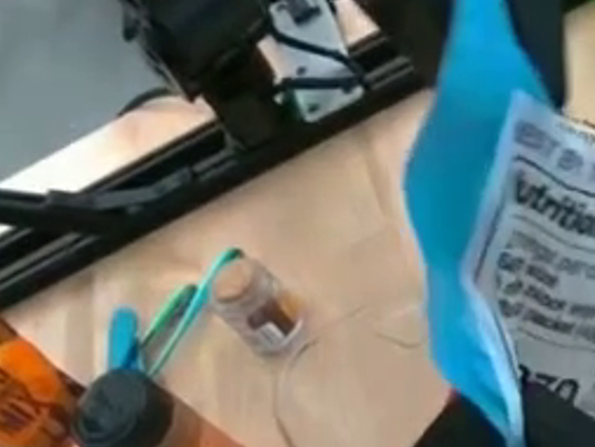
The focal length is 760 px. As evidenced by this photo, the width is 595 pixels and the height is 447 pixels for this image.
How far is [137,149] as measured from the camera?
708 millimetres

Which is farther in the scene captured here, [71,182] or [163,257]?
[71,182]

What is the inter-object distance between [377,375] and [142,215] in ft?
0.865

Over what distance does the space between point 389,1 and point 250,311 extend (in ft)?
1.209

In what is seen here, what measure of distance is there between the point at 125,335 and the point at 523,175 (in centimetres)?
48.9

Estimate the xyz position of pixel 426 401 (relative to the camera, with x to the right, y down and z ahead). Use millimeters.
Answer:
(72, 99, 411)

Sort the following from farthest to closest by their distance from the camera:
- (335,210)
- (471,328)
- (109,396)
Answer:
(335,210) > (109,396) > (471,328)

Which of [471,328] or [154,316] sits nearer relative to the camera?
[471,328]

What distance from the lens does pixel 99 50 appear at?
9.740ft

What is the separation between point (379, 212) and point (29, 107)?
263.7 cm

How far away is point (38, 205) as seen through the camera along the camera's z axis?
61.0cm

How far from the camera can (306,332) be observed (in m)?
0.488

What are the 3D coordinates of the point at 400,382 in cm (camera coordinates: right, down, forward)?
(6.0, 9.1, 42.8)

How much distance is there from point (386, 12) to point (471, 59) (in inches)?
0.87

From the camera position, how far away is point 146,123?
732 millimetres

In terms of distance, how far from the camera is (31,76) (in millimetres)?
3089

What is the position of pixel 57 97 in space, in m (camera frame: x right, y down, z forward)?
(-0.820, -0.433, 2.877)

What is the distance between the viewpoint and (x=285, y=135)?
1.971 feet

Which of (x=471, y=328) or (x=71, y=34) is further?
(x=71, y=34)

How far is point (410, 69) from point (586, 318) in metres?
0.488

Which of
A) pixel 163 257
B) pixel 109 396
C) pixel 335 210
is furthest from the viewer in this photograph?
pixel 163 257

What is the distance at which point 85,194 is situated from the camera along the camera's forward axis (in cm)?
62.4

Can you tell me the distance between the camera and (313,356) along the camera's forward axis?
472 mm
